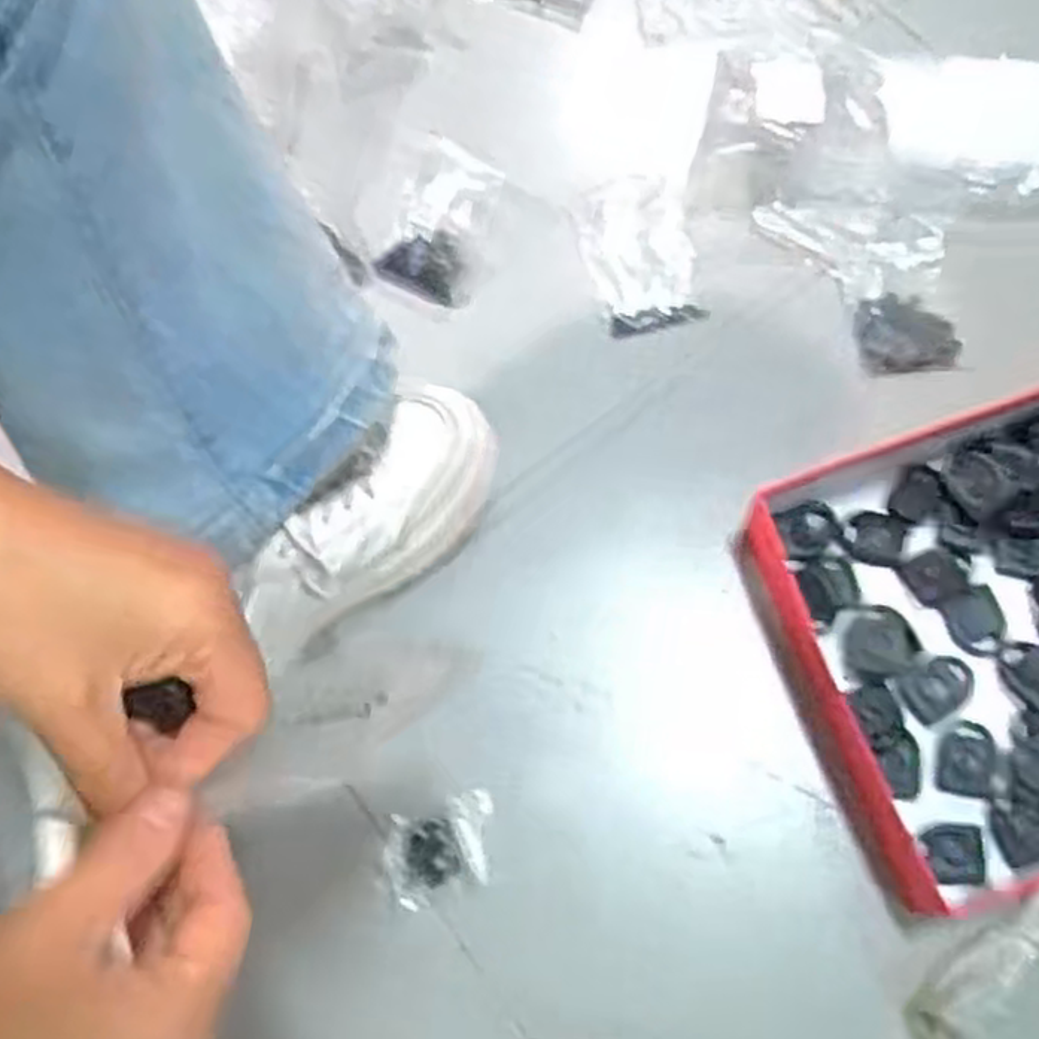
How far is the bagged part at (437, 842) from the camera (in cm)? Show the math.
Endpoints: (488, 793), (400, 906)
Actual size ~ 7.5 cm
Size in the image = sqrt((488 - 400)**2 + (906 - 793)**2) = 143 px
Focal length ~ 1100 px
Depth = focal length * actual size / size in the image = 1100 * 7.5 / 143 = 57.7 cm
